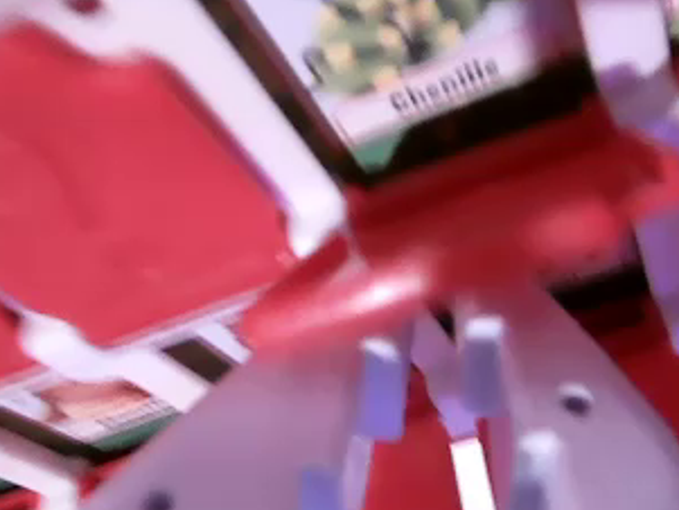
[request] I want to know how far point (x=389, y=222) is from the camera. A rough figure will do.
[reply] Looks like 0.07 metres.
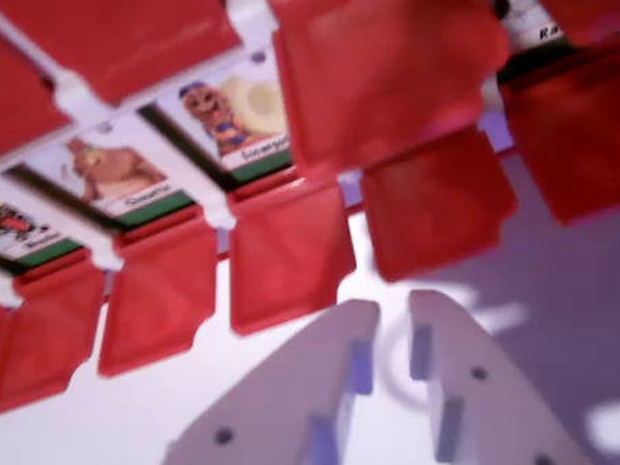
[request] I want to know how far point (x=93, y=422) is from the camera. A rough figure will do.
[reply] Looks like 0.16 metres.
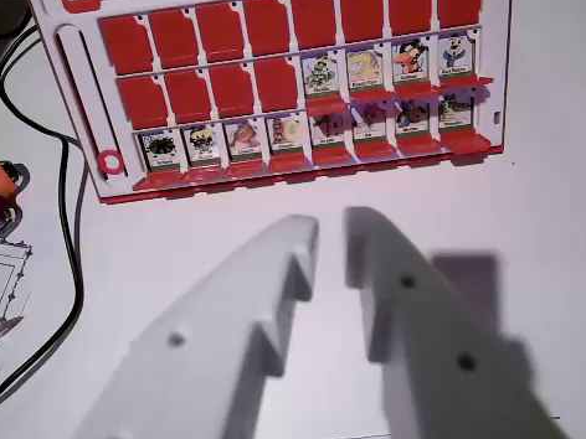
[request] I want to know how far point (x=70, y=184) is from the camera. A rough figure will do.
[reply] Looks like 0.35 metres.
